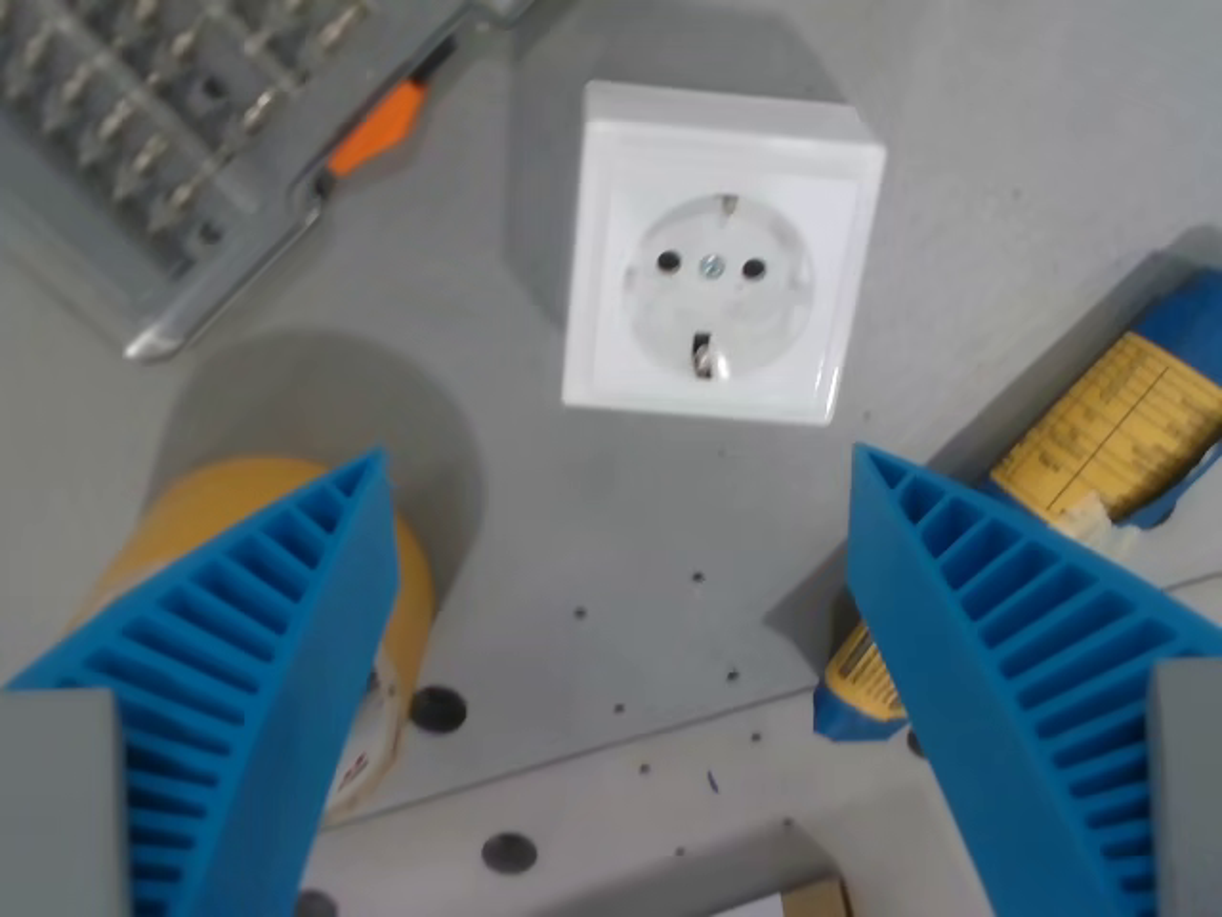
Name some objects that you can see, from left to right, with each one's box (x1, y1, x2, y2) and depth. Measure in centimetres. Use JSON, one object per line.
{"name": "grey metal bit case", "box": [0, 0, 468, 361], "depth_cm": 26.0}
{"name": "white power socket", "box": [563, 82, 886, 424], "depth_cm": 25.4}
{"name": "blue and yellow tube", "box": [815, 271, 1222, 741], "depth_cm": 28.1}

